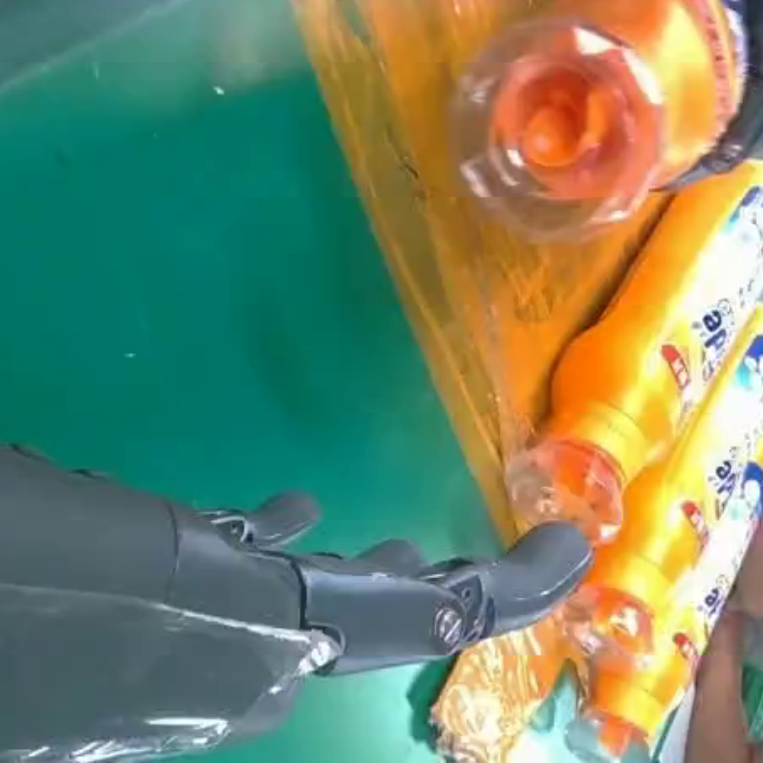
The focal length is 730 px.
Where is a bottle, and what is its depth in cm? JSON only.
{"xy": [635, 371], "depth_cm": 41.5}
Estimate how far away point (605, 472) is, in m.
0.389
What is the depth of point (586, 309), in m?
0.460
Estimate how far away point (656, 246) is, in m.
0.482
